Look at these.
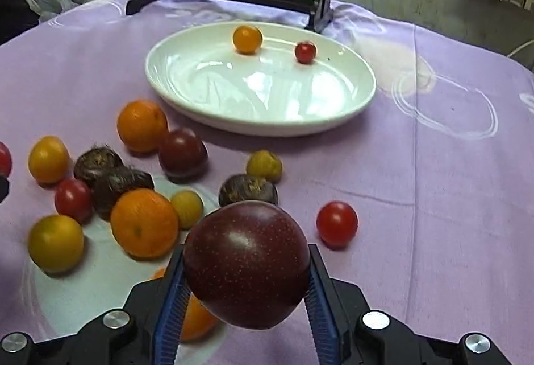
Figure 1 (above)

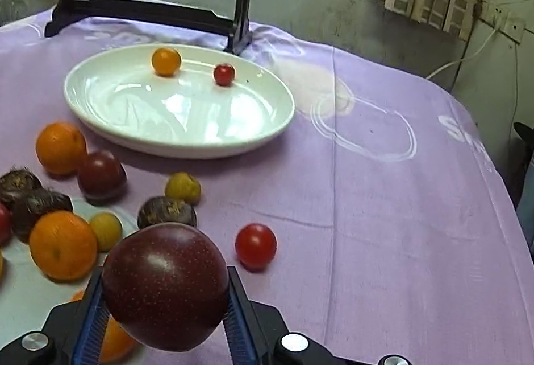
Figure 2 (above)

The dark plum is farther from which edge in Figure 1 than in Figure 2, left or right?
left

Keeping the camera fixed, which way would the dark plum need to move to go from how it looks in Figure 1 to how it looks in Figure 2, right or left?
left

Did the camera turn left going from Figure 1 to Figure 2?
no

